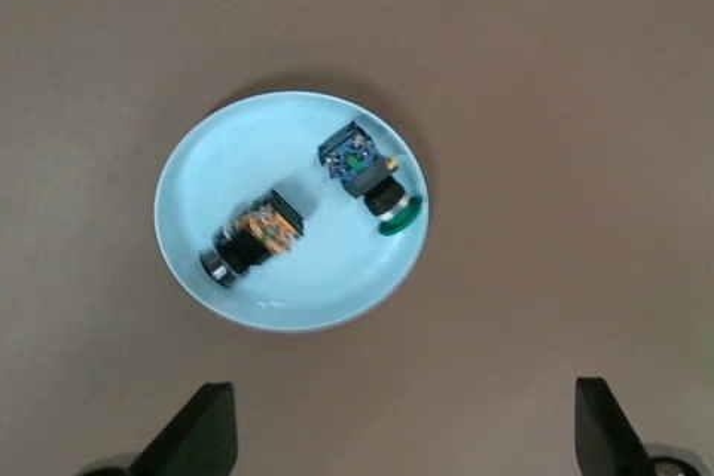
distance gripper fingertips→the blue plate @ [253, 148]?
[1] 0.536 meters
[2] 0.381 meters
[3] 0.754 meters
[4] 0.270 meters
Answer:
4
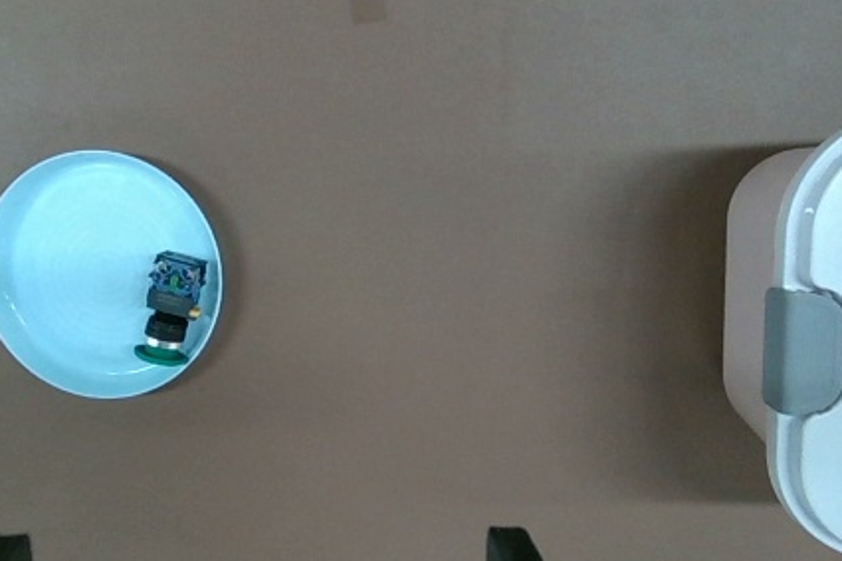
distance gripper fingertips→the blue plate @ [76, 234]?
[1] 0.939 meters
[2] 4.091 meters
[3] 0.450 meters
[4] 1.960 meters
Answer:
3
